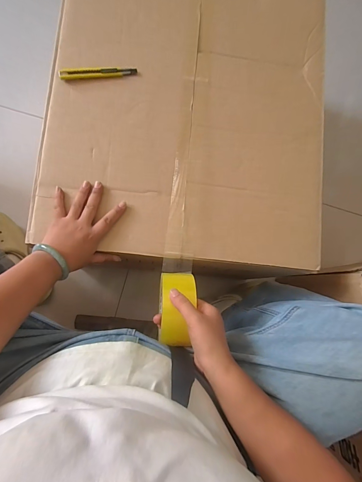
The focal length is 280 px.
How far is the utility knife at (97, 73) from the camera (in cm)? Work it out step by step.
Opposite edges: (59, 75), (137, 72)
True size across the view ≈ 14.4 cm
Size in pixels = √((137 - 59)² + (75 - 72)²) = 78 px
Depth = focal length × true size / size in pixels = 280 × 14.4 / 78 = 51.7 cm
